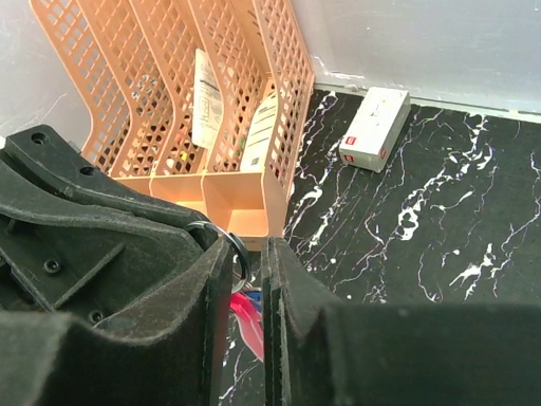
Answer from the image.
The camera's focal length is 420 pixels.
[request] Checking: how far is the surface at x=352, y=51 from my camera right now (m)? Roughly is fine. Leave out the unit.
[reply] 0.60
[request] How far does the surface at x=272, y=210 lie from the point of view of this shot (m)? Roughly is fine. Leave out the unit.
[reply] 0.51
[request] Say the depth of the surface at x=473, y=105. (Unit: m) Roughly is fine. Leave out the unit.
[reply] 0.54
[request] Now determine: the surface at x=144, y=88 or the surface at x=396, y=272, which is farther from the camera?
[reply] surface at x=144, y=88
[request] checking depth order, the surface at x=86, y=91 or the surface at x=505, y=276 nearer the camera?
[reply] surface at x=505, y=276
